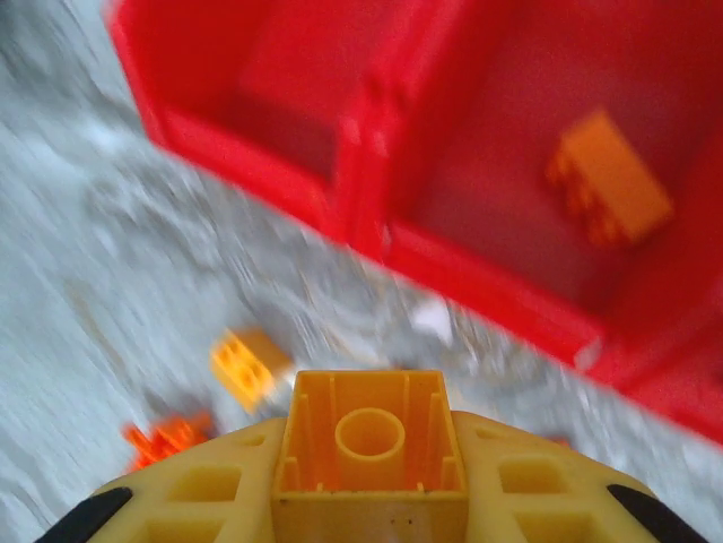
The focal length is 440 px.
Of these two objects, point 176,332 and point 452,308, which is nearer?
point 452,308

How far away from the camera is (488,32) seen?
184 millimetres

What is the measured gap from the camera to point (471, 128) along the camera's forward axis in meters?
0.213

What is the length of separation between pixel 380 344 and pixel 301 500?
161 mm

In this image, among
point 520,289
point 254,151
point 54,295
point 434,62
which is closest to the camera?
point 434,62

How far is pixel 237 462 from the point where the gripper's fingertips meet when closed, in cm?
3.1

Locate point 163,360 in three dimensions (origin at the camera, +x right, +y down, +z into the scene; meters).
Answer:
(-0.116, 0.051, 0.255)

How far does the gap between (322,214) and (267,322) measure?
0.080 metres

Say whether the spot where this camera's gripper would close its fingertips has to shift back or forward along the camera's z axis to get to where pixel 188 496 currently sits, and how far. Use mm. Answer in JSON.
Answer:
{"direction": "back", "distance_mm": 29}

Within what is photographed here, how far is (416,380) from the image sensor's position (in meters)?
0.093

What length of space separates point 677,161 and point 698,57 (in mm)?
47

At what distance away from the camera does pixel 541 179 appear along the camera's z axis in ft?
0.674

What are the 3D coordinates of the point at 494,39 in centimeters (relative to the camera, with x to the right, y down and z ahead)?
(6.0, -10.6, 20.0)

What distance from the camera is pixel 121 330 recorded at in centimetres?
26.2

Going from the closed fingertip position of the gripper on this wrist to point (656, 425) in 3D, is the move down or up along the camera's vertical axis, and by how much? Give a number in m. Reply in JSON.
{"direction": "down", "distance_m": 0.033}

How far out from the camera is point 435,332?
0.219m

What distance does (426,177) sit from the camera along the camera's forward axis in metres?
0.212

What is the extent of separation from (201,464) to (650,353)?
0.144m

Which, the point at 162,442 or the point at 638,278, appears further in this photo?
the point at 162,442

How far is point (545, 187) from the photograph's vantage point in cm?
20.5

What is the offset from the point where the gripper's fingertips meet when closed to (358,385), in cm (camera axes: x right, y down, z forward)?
(-0.2, -1.1, 0.1)

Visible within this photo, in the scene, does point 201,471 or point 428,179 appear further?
point 428,179

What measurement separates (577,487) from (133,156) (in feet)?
0.921

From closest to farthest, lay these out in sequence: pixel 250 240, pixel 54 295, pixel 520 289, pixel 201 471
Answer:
1. pixel 201 471
2. pixel 520 289
3. pixel 250 240
4. pixel 54 295

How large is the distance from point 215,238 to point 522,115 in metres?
0.173

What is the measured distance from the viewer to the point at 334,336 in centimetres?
23.1

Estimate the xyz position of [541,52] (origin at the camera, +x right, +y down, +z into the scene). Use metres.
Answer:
(0.084, -0.104, 0.207)
